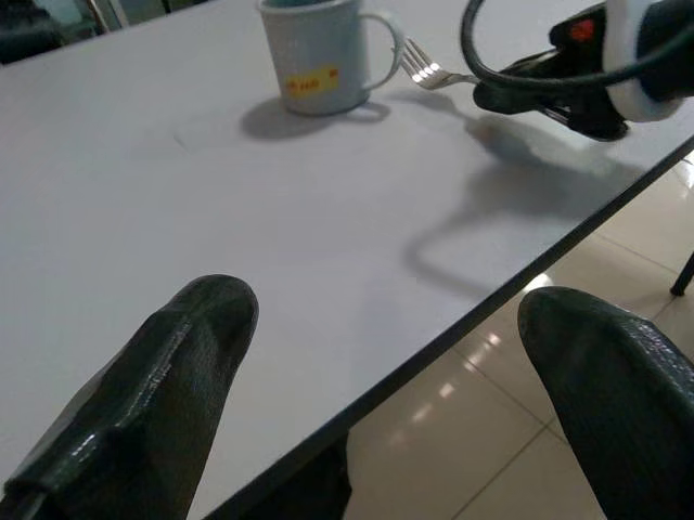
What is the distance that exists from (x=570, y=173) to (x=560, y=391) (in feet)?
0.621

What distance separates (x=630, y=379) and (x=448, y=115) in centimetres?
26.7

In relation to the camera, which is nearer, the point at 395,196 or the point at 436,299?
the point at 436,299

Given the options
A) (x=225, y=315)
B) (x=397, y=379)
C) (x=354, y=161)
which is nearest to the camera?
(x=225, y=315)

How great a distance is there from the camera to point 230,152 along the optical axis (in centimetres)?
31.1

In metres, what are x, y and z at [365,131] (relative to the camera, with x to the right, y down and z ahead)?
(0.011, -0.089, 0.304)

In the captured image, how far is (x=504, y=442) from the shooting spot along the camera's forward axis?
823 mm

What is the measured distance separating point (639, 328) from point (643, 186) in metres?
0.214

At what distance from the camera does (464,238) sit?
0.726 feet

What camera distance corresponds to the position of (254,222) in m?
0.250

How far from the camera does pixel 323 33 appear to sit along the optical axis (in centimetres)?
29.9

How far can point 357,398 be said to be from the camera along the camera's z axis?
0.559ft

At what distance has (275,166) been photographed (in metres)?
0.290

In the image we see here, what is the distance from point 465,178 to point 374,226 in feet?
0.209

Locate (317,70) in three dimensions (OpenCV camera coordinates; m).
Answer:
(-0.024, -0.136, 0.315)

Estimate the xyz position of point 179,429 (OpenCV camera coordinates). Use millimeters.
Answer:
(-26, 26, 68)

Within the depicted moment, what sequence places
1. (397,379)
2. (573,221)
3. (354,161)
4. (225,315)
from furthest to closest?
(354,161)
(573,221)
(397,379)
(225,315)

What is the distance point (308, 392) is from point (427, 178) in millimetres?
145

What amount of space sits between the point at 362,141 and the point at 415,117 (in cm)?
4.4

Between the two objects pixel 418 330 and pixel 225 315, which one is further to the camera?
pixel 418 330

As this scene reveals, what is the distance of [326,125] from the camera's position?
0.319m

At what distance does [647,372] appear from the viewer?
0.210ft

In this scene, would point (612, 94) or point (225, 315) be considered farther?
point (612, 94)
